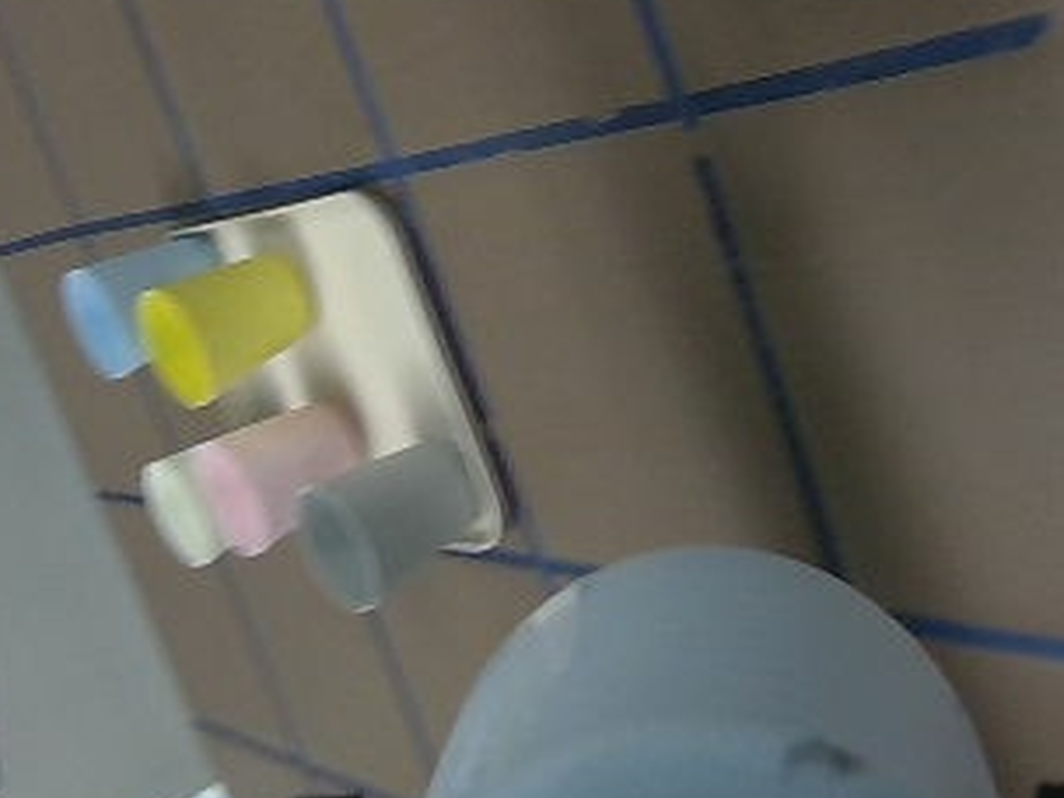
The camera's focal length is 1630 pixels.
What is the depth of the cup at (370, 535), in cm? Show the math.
Real size ≈ 10.5 cm
Endpoints: (310, 563), (472, 489)
Apparent size = √((472 − 310)² + (563 − 489)²) = 178 px
Distance from the camera = focal length × real size / apparent size = 1630 × 10.5 / 178 = 96.2 cm
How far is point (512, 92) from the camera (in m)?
0.755
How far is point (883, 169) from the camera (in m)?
0.600
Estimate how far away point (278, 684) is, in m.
1.323
